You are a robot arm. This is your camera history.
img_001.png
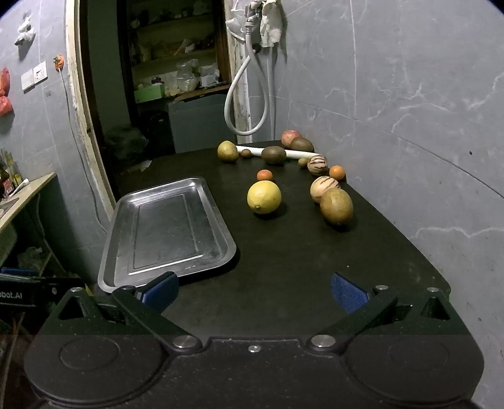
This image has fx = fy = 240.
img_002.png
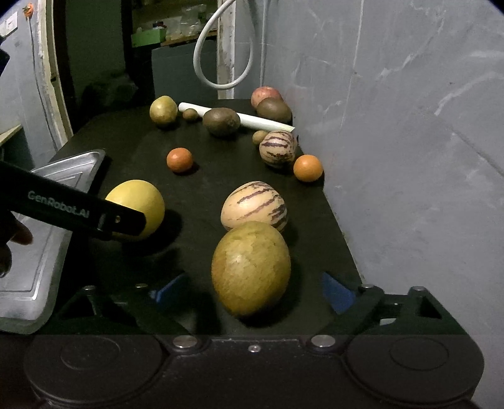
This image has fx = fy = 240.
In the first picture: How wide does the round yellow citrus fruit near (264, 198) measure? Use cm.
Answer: That'd be about 5.8 cm.
